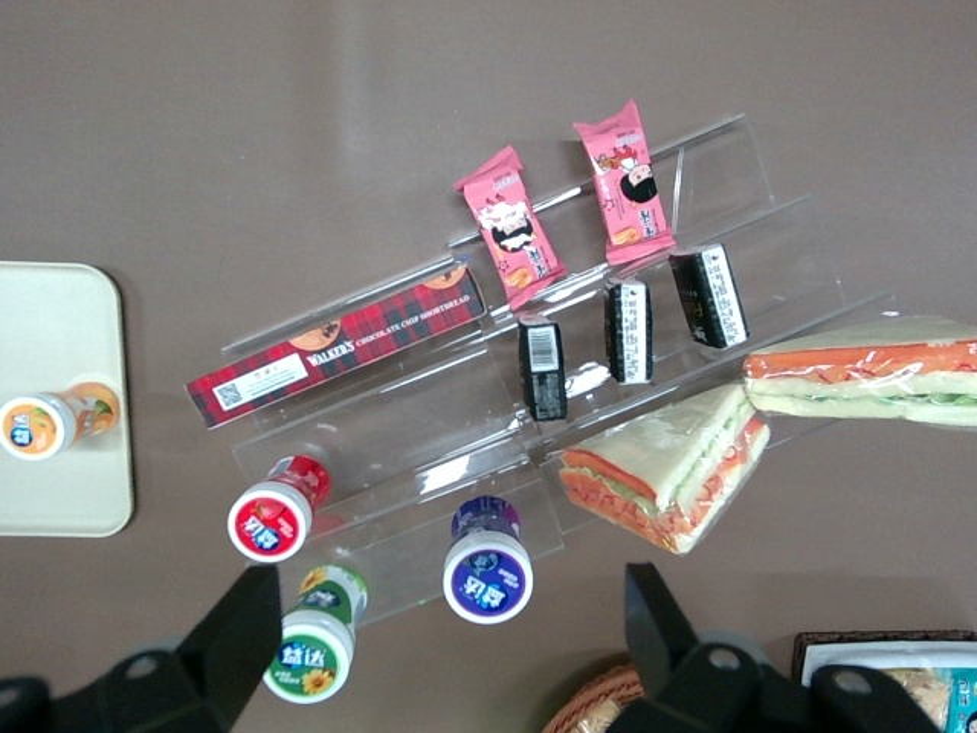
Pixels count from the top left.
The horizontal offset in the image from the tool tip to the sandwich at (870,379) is 24.5 cm to the right.
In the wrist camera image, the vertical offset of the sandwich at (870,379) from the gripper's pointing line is 1.8 cm up.
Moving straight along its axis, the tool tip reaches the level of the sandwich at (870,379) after 21.7 cm.
